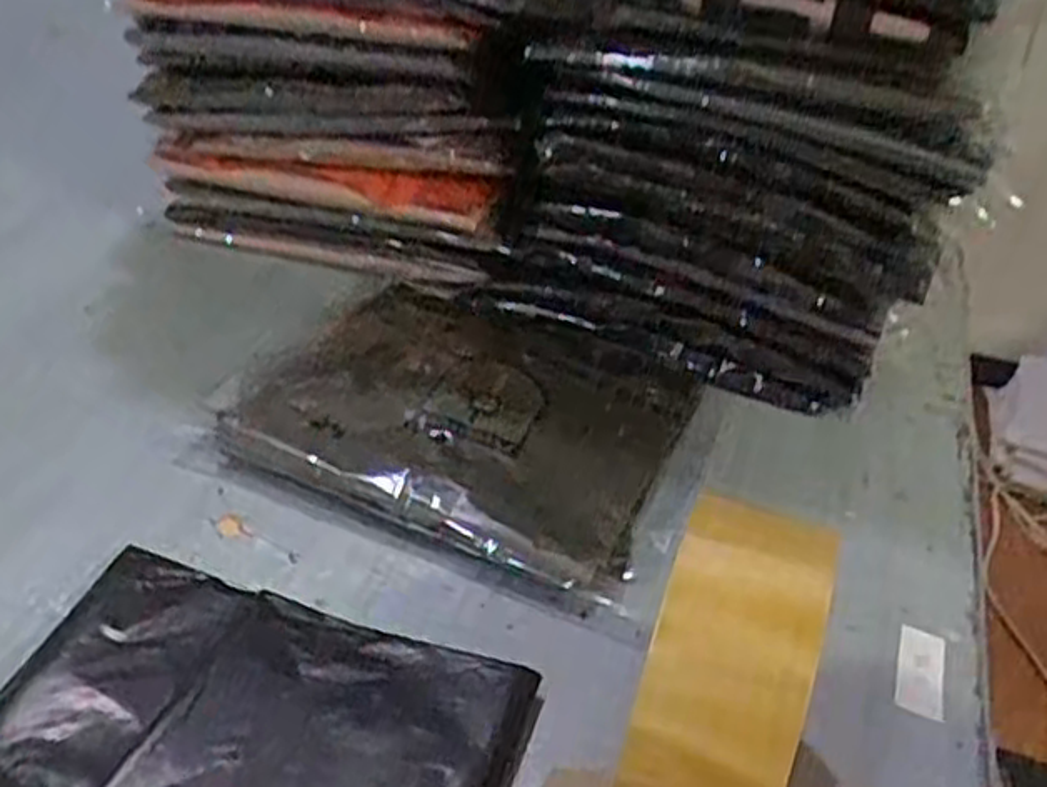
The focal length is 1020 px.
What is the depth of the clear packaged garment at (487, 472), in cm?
55.7
